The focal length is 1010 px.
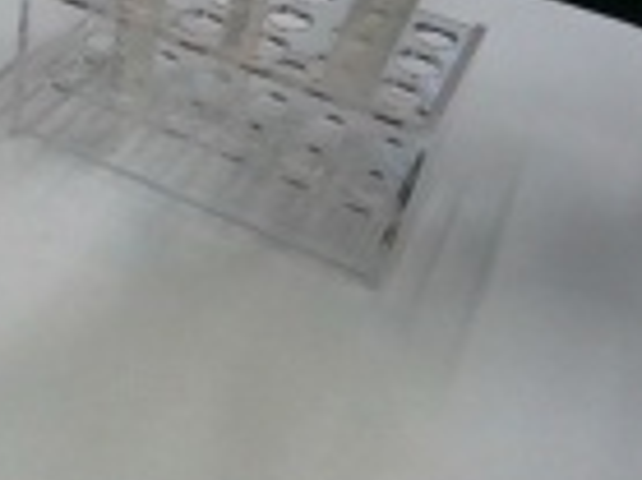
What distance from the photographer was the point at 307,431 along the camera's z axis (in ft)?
1.03

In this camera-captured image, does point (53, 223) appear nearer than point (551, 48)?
Yes

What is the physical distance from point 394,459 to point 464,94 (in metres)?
0.22

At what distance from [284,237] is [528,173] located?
129mm

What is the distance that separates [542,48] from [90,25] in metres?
0.27

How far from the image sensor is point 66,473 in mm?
278

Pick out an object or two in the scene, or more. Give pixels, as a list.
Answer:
- clear plastic rack (237, 113)

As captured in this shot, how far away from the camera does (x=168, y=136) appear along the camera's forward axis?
37.4cm

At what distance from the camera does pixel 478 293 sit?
38.1 cm

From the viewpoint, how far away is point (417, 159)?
0.33 m

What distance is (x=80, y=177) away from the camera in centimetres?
37.4

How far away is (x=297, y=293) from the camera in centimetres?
35.6

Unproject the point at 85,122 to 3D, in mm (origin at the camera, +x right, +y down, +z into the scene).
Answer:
(-96, -47, 395)

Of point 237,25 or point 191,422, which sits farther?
point 237,25

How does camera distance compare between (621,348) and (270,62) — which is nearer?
(270,62)

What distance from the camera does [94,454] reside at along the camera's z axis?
0.934 ft

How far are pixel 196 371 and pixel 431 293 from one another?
98 millimetres

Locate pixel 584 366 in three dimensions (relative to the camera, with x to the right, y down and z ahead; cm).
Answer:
(8.6, 4.2, 36.6)
